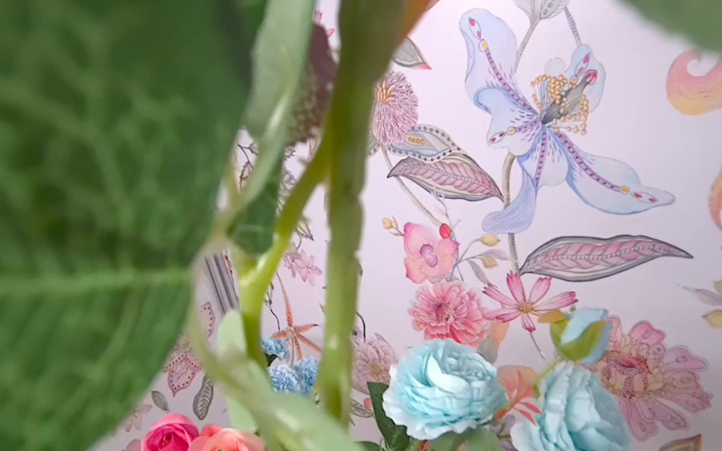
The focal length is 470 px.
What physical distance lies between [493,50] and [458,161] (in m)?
0.12

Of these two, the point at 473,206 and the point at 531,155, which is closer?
the point at 531,155

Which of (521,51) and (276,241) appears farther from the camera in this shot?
(521,51)

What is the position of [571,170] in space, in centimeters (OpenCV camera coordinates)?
(21.8, -5.0, 52.1)

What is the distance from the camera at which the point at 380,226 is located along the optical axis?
69.4 centimetres

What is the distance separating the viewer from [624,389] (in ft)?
1.82

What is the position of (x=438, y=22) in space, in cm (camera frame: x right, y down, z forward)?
(8.3, -20.8, 55.8)

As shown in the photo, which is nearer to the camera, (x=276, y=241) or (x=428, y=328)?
(x=276, y=241)

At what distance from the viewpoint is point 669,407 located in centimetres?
53.1

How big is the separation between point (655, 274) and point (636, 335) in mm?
71

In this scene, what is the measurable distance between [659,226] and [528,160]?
0.461 ft

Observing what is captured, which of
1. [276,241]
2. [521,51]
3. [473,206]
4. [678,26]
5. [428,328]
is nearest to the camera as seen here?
[678,26]

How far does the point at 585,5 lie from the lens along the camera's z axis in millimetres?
475

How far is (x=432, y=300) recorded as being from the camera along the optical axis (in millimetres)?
678

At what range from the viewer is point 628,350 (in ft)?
1.77

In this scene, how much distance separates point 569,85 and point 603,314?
0.24 m

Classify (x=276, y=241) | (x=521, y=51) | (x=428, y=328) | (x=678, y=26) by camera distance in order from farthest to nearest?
(x=428, y=328) > (x=521, y=51) > (x=276, y=241) > (x=678, y=26)

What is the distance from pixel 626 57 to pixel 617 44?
0.043 ft

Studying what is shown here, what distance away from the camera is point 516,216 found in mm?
570

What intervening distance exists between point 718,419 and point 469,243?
0.31 m

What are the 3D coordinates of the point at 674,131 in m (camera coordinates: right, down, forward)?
(0.282, -0.076, 0.461)

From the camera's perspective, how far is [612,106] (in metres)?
0.48

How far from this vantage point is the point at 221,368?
87 millimetres
